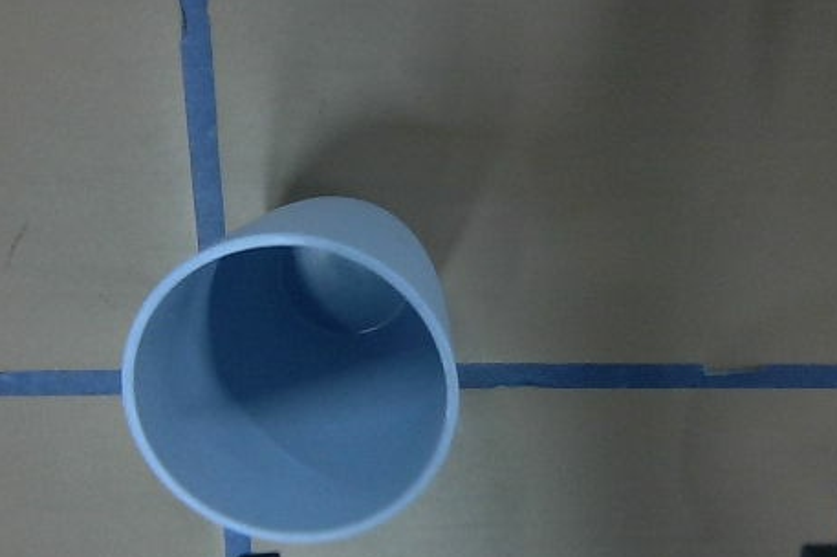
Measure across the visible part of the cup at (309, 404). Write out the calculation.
Actual size ≈ 8.1 cm
Endpoints: (227, 239), (371, 527)
Apparent size = √((371 - 227)² + (527 - 239)²) = 322 px
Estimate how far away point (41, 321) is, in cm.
30.1
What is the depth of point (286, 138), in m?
0.285
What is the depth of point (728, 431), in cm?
31.7
